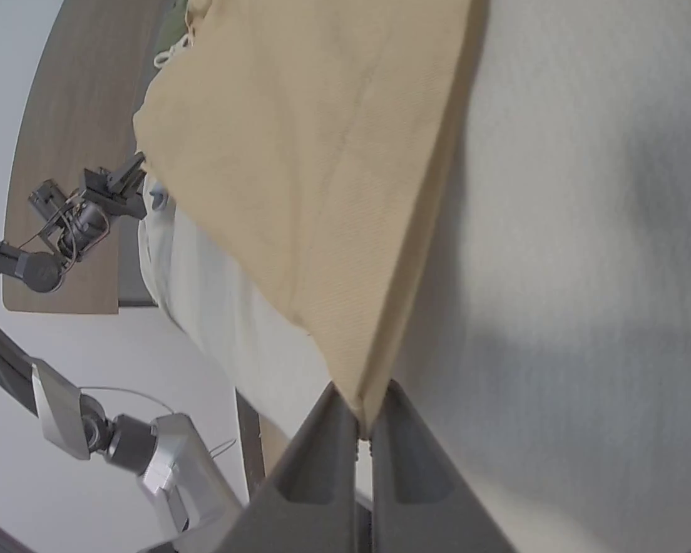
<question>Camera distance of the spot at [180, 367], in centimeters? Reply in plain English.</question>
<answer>As far as I can tell, the spot at [180, 367] is 108.4 cm from the camera.</answer>
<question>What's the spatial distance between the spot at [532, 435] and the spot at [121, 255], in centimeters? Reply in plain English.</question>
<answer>The 3D distance between the spot at [532, 435] and the spot at [121, 255] comes to 118.0 cm.</answer>
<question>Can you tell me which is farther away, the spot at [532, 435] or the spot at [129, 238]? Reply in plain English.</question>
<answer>Checking the spot at [532, 435] against the spot at [129, 238], the farther from the camera turns out to be the spot at [129, 238].</answer>
